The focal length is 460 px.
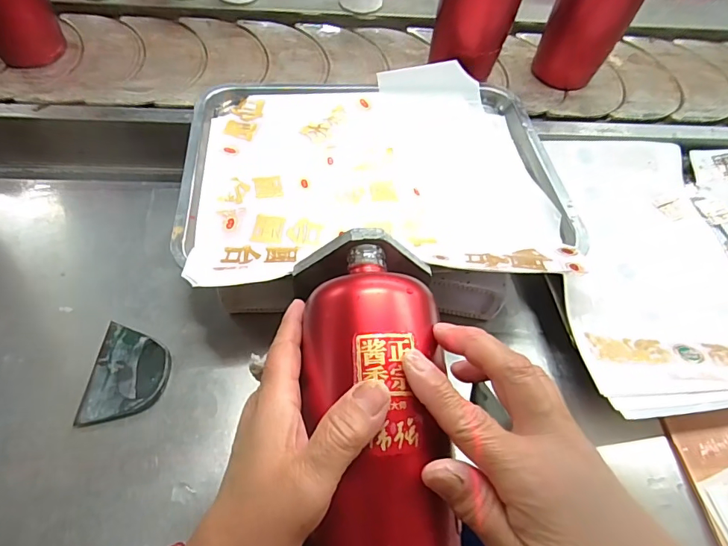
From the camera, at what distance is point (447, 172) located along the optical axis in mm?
463

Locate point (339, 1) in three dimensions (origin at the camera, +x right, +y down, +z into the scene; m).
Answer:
(-0.036, -0.378, 0.641)

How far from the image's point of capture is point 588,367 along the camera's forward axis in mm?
373

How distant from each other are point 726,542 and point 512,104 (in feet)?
1.381

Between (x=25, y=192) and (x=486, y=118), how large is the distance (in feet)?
1.651

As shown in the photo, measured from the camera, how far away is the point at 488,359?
23.2 centimetres

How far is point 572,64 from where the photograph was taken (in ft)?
1.925

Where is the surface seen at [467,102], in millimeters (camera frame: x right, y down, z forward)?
(114, -190, 520)

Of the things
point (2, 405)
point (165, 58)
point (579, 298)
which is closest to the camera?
point (2, 405)

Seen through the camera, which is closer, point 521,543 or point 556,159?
point 521,543

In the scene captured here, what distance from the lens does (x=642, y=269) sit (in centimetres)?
47.0

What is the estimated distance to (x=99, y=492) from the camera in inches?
12.29

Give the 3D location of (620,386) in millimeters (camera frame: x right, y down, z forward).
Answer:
(195, 87, 361)

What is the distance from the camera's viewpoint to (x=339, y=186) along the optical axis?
43.1cm

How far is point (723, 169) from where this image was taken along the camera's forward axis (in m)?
0.560

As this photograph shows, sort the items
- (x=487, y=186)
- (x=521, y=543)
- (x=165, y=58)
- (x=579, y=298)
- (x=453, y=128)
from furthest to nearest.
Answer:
(x=165, y=58) > (x=453, y=128) > (x=487, y=186) > (x=579, y=298) > (x=521, y=543)

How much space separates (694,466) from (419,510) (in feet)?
0.857

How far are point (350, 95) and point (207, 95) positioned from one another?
152mm

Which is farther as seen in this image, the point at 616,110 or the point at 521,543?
the point at 616,110

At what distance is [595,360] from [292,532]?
28.5 centimetres

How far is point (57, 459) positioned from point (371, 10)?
634mm

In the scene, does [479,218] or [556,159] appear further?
[556,159]

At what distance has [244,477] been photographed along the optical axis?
0.208 m
